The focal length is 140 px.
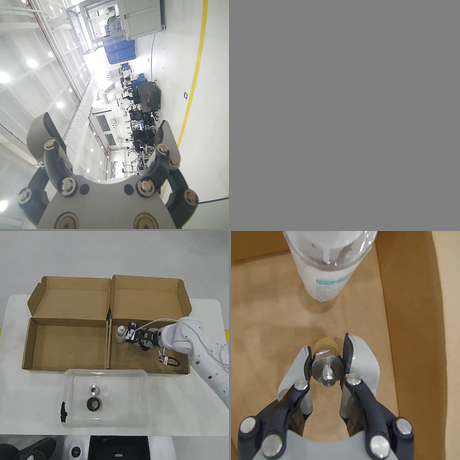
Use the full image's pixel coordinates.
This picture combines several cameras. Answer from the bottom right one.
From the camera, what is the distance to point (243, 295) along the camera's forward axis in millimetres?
136

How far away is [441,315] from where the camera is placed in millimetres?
103

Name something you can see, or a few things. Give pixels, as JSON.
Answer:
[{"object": "small metal fitting", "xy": [326, 370]}, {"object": "bottle", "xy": [328, 253]}]

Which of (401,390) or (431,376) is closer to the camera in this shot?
(431,376)

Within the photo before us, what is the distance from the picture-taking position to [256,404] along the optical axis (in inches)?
5.98

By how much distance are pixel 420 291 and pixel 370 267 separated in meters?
0.066

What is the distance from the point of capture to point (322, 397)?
0.540 ft

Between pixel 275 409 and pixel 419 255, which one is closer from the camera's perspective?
pixel 275 409

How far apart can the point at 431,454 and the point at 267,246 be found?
25.6 centimetres

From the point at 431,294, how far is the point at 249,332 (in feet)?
0.553

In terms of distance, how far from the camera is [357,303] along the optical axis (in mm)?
157

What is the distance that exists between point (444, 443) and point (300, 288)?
19.8cm

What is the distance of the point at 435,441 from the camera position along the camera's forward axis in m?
0.134

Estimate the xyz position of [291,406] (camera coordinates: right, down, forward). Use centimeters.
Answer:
(-2.9, 3.2, 7.3)

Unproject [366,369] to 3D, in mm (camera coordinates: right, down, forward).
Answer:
(14, 17, 101)

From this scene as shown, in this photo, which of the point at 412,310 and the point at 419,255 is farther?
the point at 412,310

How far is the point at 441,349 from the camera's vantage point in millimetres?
110

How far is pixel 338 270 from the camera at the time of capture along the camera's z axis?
0.066m
